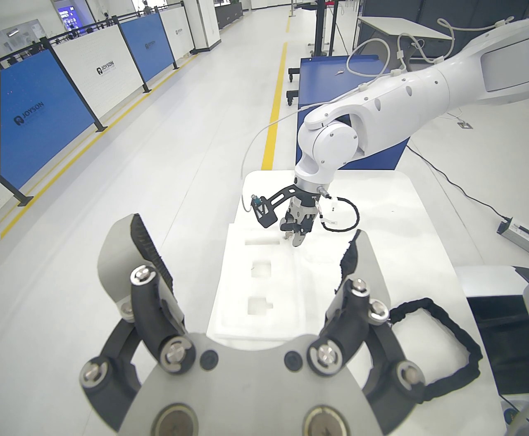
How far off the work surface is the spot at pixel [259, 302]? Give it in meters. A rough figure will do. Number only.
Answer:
0.03
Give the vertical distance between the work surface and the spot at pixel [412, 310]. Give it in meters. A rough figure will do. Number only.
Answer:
0.02
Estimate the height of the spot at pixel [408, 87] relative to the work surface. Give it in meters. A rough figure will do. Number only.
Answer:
0.38
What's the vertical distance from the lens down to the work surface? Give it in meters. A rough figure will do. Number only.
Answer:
0.49
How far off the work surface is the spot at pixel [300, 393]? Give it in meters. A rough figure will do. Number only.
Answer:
0.42
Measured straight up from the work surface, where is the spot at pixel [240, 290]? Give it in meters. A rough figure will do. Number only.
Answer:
0.03
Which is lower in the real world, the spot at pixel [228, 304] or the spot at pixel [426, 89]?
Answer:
spot at pixel [228, 304]
